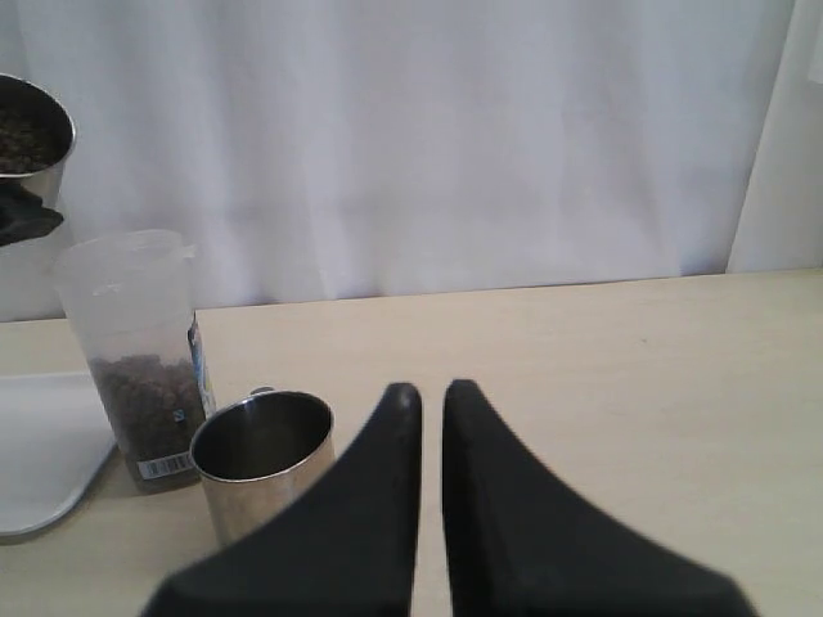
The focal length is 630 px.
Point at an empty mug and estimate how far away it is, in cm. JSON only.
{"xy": [264, 455], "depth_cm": 42.3}
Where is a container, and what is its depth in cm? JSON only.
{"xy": [135, 348], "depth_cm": 40.9}
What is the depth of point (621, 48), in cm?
60.2
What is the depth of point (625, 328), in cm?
62.5
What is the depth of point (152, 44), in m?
0.606
